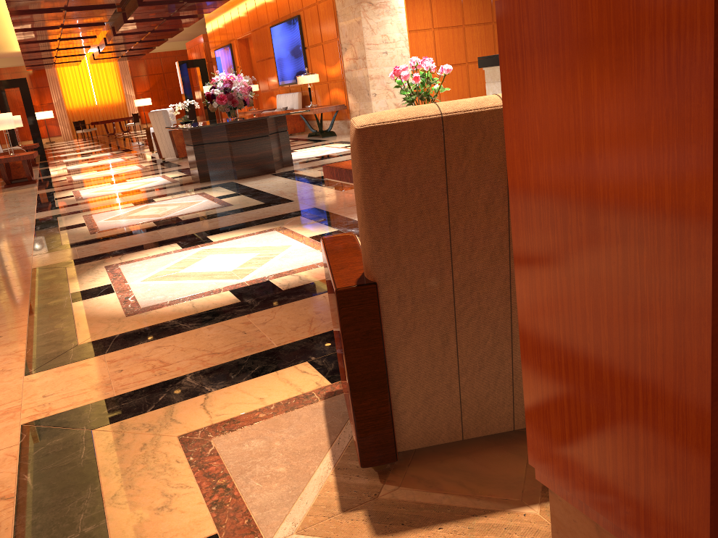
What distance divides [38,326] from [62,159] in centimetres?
1541

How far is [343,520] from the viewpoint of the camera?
1608 millimetres

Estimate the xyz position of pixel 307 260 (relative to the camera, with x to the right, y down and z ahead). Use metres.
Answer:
(-0.32, -0.05, 4.00)

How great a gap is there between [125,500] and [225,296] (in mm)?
1765

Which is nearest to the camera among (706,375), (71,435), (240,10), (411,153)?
(706,375)

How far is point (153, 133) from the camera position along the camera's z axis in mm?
12424

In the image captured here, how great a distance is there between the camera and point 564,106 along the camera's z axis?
2.71ft

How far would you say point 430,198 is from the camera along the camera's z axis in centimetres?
148

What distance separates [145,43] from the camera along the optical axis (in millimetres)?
23087

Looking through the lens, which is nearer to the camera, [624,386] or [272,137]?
[624,386]

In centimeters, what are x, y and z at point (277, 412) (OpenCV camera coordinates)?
(-28, 48, 218)

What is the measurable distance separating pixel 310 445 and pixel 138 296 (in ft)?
7.01

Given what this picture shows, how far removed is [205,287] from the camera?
3.73 meters

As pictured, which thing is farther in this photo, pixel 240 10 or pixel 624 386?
pixel 240 10

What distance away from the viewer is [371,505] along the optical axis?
64.9 inches

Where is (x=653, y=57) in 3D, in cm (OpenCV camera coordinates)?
(32, -23, 69)

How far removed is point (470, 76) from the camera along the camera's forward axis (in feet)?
46.7

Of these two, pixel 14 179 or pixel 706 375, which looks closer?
pixel 706 375

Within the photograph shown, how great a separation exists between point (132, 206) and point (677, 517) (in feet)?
23.4

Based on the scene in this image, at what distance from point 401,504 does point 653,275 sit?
1077mm

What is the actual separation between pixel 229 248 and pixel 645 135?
4.08 meters

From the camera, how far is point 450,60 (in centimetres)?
1392

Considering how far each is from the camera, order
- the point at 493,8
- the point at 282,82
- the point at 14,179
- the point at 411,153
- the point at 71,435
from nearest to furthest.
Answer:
the point at 411,153
the point at 71,435
the point at 14,179
the point at 493,8
the point at 282,82
